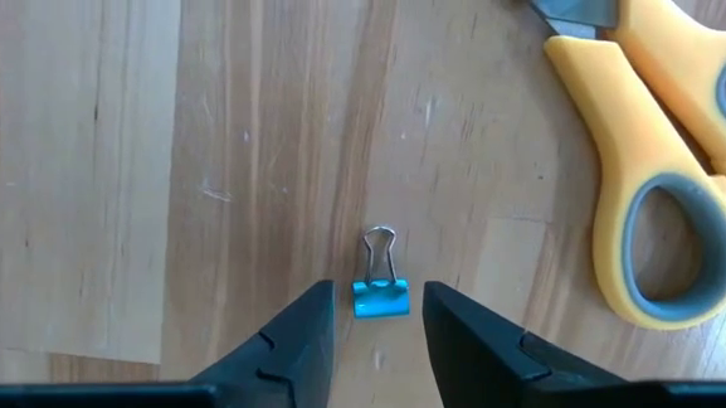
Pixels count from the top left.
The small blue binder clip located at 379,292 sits 0.2 cm from the gripper's fingertips.
